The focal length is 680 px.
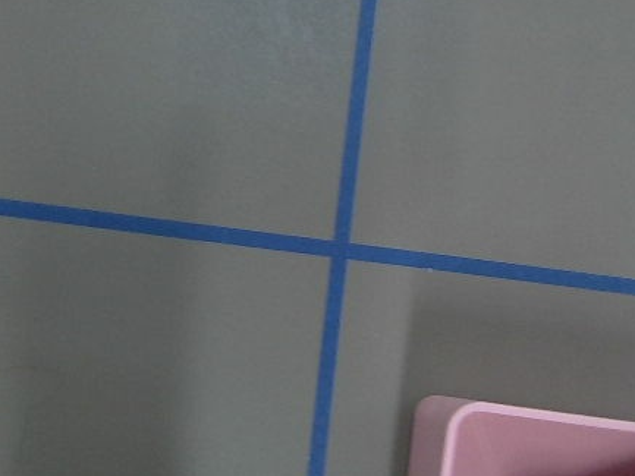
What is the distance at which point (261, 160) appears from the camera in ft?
1.365

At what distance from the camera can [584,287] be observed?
1.401 ft

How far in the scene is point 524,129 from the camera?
0.433 m

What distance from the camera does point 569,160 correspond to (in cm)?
43.4

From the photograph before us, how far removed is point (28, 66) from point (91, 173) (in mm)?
76

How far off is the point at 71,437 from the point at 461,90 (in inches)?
12.45

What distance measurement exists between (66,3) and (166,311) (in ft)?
0.650

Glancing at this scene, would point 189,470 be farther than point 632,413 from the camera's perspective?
No

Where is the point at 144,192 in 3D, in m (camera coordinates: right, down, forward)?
(-0.104, -0.027, 0.408)

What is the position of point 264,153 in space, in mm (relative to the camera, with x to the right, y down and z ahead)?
(-32, -52, 416)

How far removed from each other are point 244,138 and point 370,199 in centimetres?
8.6

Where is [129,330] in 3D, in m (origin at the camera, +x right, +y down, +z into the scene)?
(-0.111, 0.055, 0.400)

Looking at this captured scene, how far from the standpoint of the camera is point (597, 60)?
0.442m

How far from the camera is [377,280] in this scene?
41.6 cm

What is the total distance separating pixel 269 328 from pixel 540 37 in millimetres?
256

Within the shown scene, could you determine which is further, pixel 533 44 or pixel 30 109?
pixel 533 44

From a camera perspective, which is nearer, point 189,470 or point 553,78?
point 189,470

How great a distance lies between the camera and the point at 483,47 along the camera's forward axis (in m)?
0.435

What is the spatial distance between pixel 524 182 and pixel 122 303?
259mm

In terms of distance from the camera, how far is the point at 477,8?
0.437m

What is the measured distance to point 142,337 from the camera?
0.400 meters
